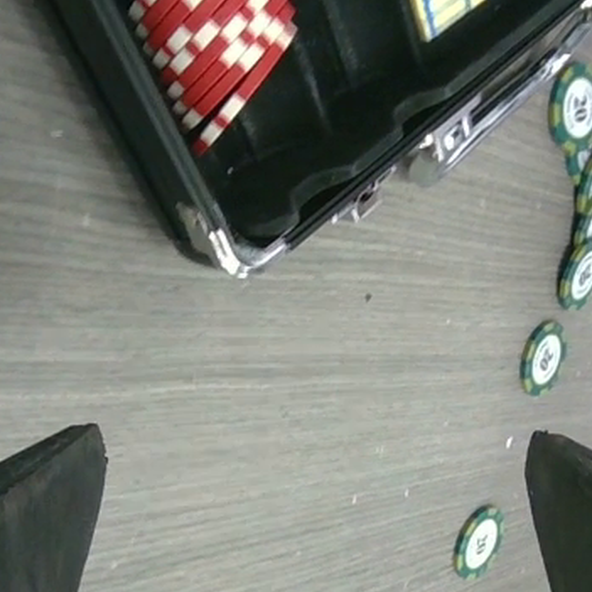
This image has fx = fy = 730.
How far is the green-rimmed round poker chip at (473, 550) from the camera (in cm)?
37.0
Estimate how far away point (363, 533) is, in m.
0.311
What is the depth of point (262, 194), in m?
0.194
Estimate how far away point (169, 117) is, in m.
0.165
